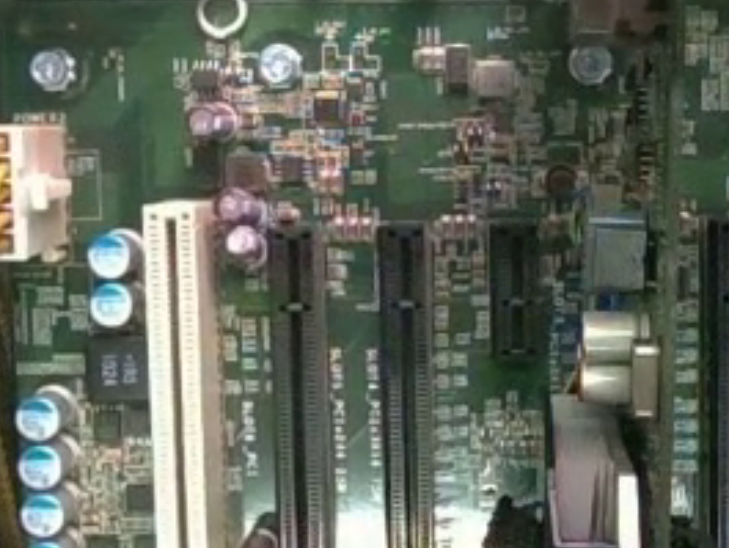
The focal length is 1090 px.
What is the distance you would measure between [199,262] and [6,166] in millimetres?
36

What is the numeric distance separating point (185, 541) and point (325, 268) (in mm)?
55

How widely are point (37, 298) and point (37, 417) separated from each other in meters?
0.022

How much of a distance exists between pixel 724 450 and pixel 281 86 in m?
0.109

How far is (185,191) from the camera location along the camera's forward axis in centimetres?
21.1

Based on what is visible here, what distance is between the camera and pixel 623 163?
0.660ft

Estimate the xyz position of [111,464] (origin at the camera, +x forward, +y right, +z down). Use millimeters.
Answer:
(218, -47, 36)

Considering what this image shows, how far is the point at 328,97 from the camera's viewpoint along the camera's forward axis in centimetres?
20.6

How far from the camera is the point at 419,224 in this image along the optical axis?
205 mm

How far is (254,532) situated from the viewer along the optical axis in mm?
215

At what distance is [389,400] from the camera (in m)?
0.211

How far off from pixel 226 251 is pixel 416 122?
0.042 m

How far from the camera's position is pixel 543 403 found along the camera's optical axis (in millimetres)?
208

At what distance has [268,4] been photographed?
8.07 inches

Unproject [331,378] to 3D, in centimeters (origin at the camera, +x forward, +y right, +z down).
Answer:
(21.2, -0.6, 2.0)

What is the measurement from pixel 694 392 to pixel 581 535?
7.6 cm

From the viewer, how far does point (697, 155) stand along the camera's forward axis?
20.0cm

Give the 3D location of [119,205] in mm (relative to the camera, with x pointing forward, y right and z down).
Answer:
(212, -45, -13)
